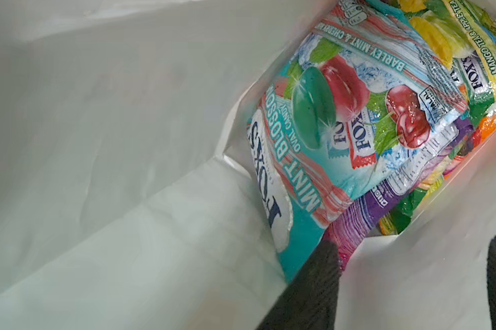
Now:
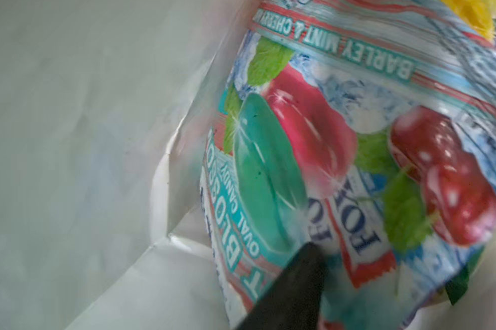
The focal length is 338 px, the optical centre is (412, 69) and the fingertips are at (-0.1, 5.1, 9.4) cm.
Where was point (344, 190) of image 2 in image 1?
[357, 118]
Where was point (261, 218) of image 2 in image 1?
[305, 131]
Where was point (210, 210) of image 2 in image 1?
[264, 132]
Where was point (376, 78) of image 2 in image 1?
[385, 68]
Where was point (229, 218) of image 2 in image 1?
[282, 132]
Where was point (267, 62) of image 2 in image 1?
[325, 51]
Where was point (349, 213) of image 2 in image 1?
[358, 129]
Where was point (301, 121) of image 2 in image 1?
[341, 83]
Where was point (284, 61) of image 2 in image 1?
[336, 52]
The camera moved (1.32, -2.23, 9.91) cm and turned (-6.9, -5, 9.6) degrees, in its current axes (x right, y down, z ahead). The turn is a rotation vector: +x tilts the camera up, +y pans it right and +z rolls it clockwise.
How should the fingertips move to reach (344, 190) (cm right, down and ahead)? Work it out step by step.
In image 1: (357, 118)
Lens distortion: small
Without the rotation = (357, 118) rotated by (6.9, 5, -9.6) degrees = (393, 83)
Shift in y = 83 - 190 = -107 px
Pixels from centre = 83 - 69 = 14 px
Depth = (focal length · move down - pixels from centre · move ahead) / shift = (338 · (-2.23) - 14 · 9.91) / (-107) = (-753.74 - 138.74) / (-107) = -892.48 / (-107) = 8.3 cm
Right of the camera ≈ -1.7 cm
Down from the camera ≈ 2.8 cm
From the fingertips = (right, down, depth) - fingertips = (-1.7, 2.8, 8.3) - (-0.1, 5.1, 9.4) = (-1.6, -2.3, -1.1) cm
Between the fingers? no
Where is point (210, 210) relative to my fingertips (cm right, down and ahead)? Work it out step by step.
In image 1: (264, 132)
Lens distortion: small
Without the rotation = (264, 132) rotated by (6.9, 5, -9.6) degrees = (309, 110)
Shift in y = 110 - 210 = -100 px
Pixels from centre = 110 - 69 = 41 px
Depth = (focal length · move down - pixels from centre · move ahead) / shift = (338 · (-2.23) - 41 · 9.91) / (-100) = (-753.74 - 406.31) / (-100) = -1160.05 / (-100) = 11.6 cm
Right of the camera ≈ -7.0 cm
Down from the camera ≈ 4.6 cm
From the fingertips = (right, down, depth) - fingertips = (-7.0, 4.6, 11.6) - (-0.1, 5.1, 9.4) = (-6.9, -0.5, 2.2) cm
Between the fingers? no
